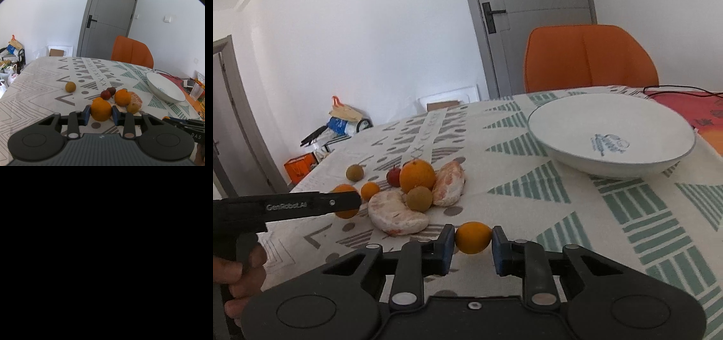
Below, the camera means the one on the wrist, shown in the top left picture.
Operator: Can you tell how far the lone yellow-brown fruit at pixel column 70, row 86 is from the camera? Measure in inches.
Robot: Somewhere near 8.6 in.
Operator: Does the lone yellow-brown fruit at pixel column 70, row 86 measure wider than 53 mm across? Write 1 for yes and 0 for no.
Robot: 0
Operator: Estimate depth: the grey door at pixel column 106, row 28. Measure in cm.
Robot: Roughly 144.0 cm.
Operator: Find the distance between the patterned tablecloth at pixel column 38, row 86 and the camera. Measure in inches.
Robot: That's 8.2 in.
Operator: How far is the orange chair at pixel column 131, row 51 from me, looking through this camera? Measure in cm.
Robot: Looks like 80.8 cm.
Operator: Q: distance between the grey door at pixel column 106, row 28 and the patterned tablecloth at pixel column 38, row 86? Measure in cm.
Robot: 160.4 cm or so.
